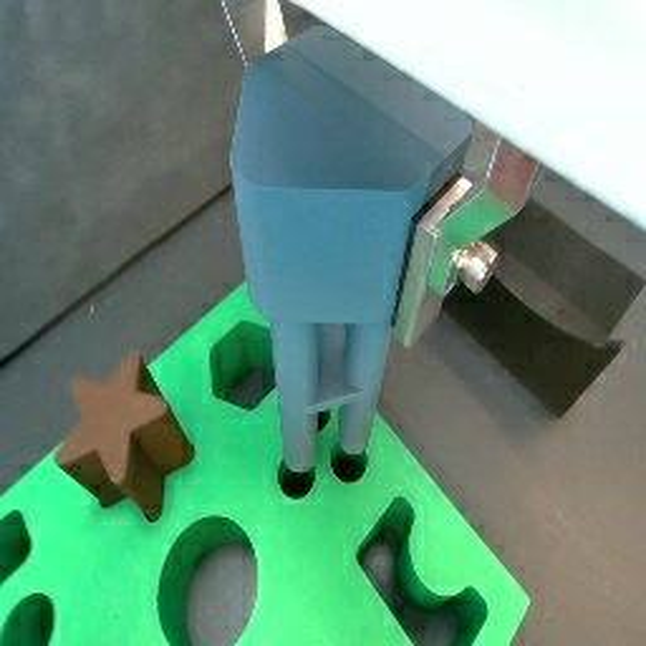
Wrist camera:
How far does the point at (175, 475) lie from the point of view of this shot?
a: 46.7cm
b: 11.5cm
c: 23.2cm
d: 5.7cm
c
What's the distance from my viewpoint to the point at (392, 362)?
a: 32.0cm
b: 117.4cm
c: 49.3cm
d: 76.1cm
a
Depth to the point at (627, 387), please.
a: 61.4cm
b: 15.2cm
c: 30.5cm
c
what depth is the point at (495, 606) at
a: 11.8cm
b: 7.0cm
c: 19.9cm
c
Which has the lower depth value, the point at (170, 359) or the point at (478, 596)?
a: the point at (170, 359)
b: the point at (478, 596)
b
Estimate depth: the point at (276, 526).
a: 21.8cm
b: 13.3cm
c: 5.0cm
d: 8.1cm
a
